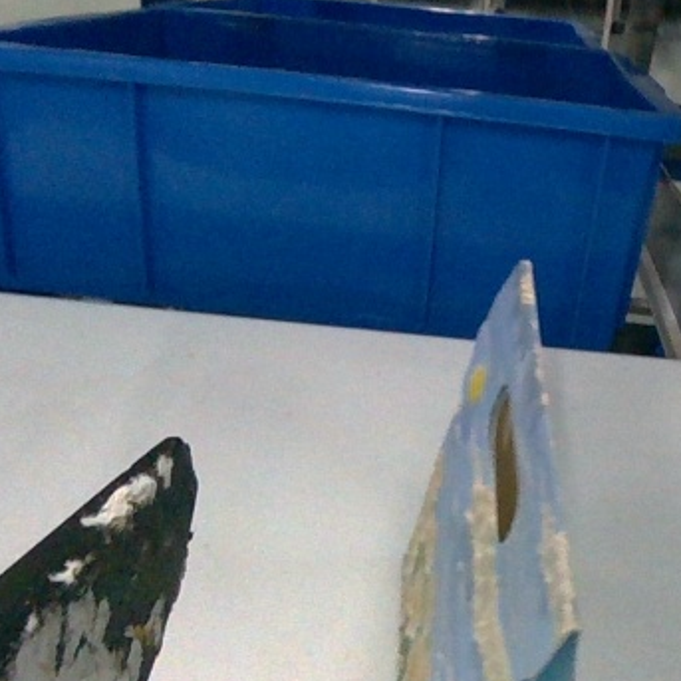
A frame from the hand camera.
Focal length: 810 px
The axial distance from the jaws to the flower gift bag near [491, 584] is 52 millimeters.
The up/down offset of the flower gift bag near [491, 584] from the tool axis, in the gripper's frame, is 89 millimeters down.
